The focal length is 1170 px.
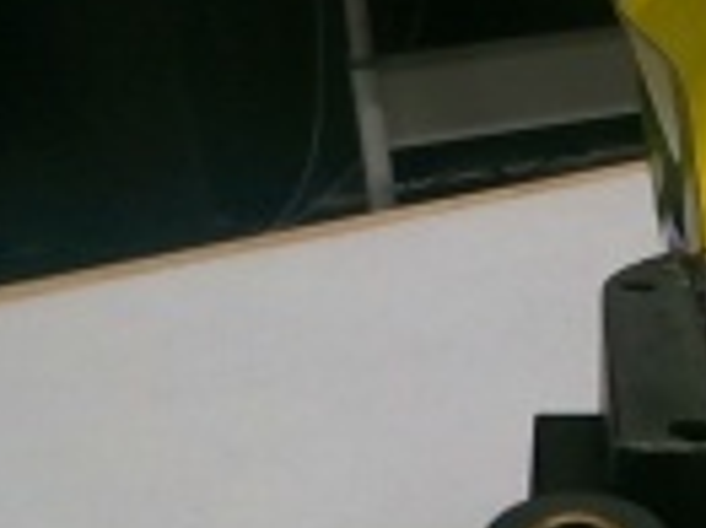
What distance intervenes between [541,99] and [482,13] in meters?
0.167

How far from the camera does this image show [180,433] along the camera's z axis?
40.4 centimetres

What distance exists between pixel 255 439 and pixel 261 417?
1.4 cm

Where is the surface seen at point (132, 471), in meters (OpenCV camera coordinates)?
(-0.067, 0.065, 0.387)

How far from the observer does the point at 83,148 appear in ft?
5.975

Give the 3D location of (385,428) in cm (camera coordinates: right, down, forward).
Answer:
(1.2, 5.4, 38.6)

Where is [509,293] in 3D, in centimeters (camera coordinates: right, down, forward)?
(6.2, 1.2, 45.7)

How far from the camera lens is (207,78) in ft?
5.898

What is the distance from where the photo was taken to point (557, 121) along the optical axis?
1864 millimetres

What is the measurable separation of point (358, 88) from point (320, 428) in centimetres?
143.0

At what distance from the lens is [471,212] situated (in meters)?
0.535

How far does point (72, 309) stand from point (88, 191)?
137.6 centimetres

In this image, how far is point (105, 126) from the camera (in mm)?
1786

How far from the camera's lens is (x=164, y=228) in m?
1.817

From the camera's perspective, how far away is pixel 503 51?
5.944ft

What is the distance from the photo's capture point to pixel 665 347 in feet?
0.304

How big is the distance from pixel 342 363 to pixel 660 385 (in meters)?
0.344

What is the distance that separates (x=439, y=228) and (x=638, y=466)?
1.468ft
